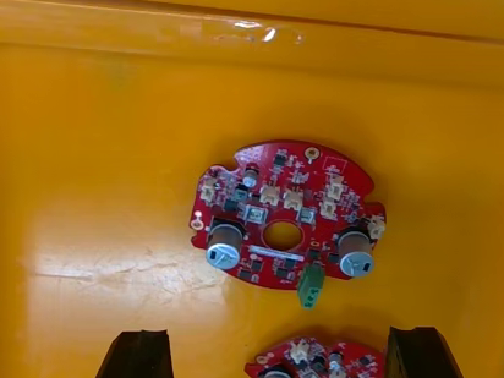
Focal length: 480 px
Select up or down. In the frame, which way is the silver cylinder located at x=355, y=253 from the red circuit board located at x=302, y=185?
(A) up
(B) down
(B)
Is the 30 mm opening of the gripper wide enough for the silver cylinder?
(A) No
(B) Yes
(B)
